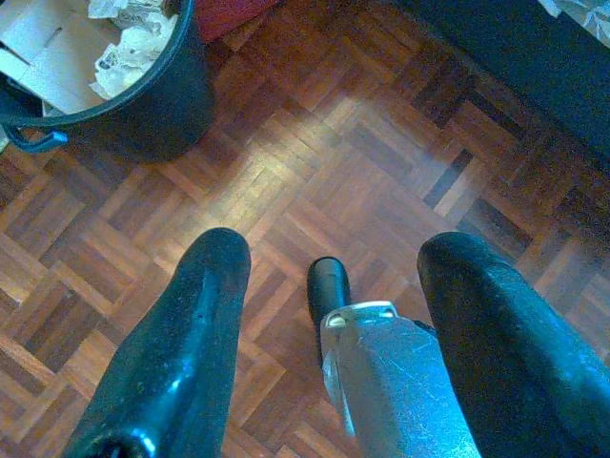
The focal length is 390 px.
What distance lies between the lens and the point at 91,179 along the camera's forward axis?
0.66 metres

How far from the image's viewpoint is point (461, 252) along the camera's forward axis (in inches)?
3.39

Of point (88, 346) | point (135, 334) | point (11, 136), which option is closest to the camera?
point (135, 334)

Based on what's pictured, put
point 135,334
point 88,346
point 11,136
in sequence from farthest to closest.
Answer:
point 88,346
point 11,136
point 135,334

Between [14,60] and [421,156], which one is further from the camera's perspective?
[421,156]

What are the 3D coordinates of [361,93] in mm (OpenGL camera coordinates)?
(94, 237, -674)

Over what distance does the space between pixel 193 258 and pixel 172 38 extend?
0.41m

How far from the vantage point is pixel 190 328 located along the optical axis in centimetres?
6.1

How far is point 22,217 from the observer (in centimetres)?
65.6

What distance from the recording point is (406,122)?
67.2cm

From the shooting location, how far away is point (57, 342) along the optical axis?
2.101 ft

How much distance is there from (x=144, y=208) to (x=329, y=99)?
36.9 centimetres

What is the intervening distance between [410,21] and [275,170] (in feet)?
1.18

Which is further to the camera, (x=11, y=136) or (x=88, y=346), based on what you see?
(x=88, y=346)

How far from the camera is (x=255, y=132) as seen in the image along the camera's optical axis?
26.22 inches

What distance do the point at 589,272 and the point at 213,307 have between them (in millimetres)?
785

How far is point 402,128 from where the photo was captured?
671 millimetres

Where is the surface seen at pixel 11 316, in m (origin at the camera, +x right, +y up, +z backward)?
(-0.496, -0.145, -0.644)

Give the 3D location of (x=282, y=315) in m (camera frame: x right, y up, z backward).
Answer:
(-0.042, -0.143, -0.647)

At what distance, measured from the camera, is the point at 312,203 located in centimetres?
65.9

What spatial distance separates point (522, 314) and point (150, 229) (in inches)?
26.18

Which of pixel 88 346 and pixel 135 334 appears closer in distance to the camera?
pixel 135 334

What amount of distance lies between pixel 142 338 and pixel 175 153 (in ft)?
2.02
